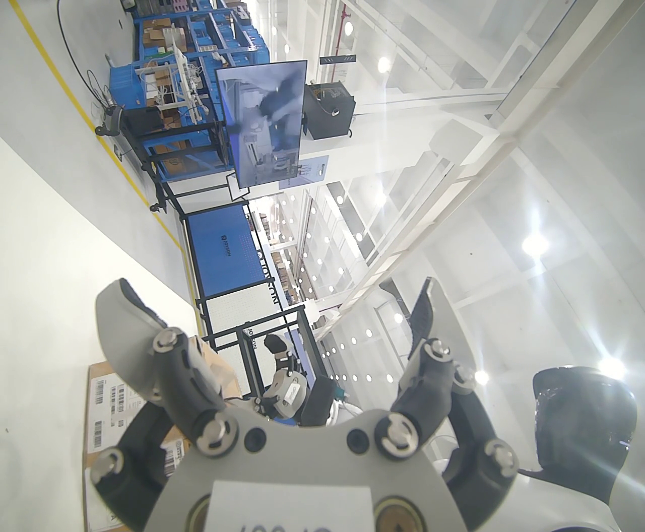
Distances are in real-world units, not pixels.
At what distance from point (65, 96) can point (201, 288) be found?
2.575 meters

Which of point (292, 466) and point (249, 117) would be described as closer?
point (292, 466)

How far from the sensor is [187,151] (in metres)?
2.673

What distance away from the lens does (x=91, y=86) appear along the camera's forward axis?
1.855 metres

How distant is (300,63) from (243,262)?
102.72 inches

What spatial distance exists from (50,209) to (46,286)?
5.11 inches

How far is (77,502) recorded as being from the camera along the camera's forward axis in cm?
24.0

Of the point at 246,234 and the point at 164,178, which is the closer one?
the point at 164,178

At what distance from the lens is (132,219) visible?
213.8 cm

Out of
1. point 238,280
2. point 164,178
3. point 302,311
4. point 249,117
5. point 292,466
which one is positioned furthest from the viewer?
point 238,280

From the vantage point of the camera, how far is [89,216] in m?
1.488

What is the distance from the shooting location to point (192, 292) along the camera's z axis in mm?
3447

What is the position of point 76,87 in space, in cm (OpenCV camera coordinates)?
(-173.9, -137.3, 162.0)

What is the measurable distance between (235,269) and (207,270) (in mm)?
421

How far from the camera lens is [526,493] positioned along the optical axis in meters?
0.357

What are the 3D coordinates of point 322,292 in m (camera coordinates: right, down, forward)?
(0.352, 0.550, 6.071)

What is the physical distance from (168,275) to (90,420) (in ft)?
8.919

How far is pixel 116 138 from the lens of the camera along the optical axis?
218.0cm

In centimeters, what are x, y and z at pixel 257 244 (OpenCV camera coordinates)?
(-82.6, -43.2, 395.1)

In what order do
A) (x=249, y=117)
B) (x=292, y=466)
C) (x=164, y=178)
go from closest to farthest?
1. (x=292, y=466)
2. (x=249, y=117)
3. (x=164, y=178)

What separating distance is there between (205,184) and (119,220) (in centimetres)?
189.1

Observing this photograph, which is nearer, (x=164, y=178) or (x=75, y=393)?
(x=75, y=393)

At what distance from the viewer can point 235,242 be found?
3.907 metres
